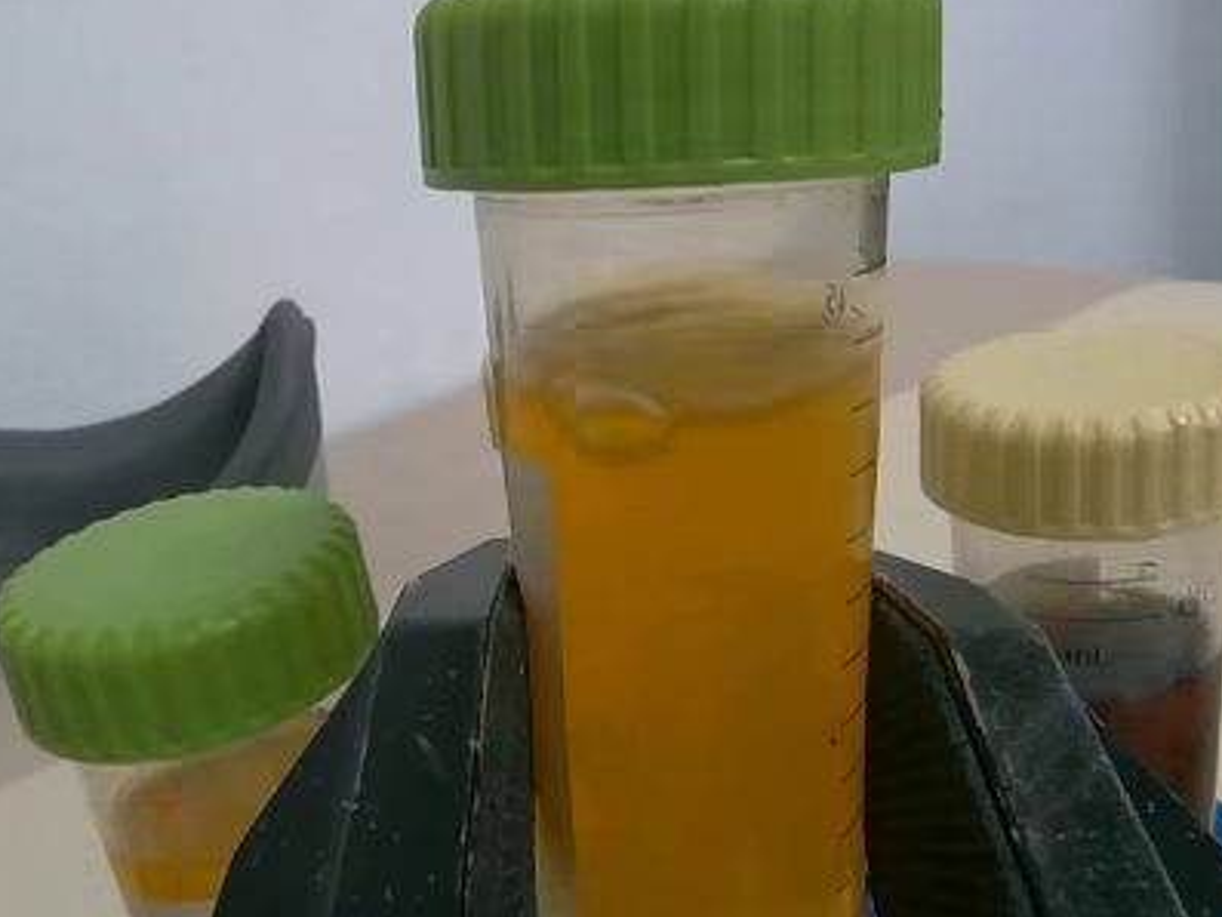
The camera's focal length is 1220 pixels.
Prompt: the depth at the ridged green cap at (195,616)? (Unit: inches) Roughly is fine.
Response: Approx. 4 inches.

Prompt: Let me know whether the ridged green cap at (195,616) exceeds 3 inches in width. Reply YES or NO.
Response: NO.

